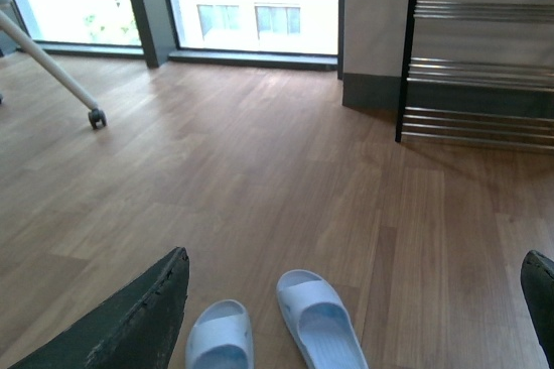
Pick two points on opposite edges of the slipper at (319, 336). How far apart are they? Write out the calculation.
Physical span ≈ 9.2 cm
Endpoints: (298, 347), (350, 323)
Span in the image = √((350 − 298)² + (347 − 323)²) = 57 px
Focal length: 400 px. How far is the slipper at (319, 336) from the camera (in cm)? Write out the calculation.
Depth = focal length × physical span / span in the image = 400 × 9.2 / 57 = 64.6 cm
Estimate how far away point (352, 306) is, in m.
0.701
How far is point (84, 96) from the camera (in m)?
1.252
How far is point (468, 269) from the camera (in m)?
0.768
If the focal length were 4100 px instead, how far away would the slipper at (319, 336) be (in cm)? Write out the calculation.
Depth = focal length × physical span / span in the image = 4100 × 9.2 / 57 = 661.8 cm
